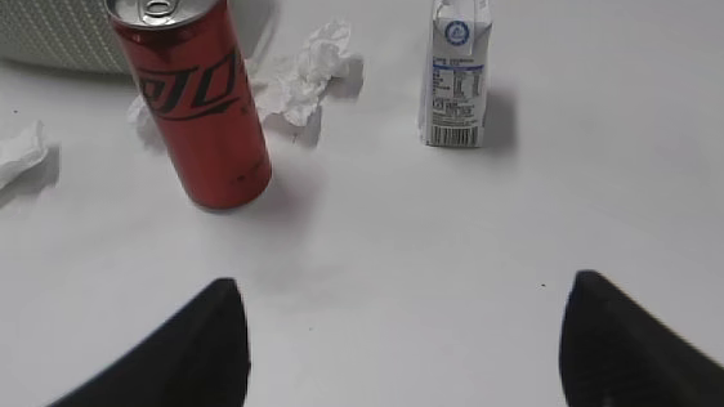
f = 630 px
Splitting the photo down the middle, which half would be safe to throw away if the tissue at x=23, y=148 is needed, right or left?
Right
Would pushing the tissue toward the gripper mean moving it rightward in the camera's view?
Yes
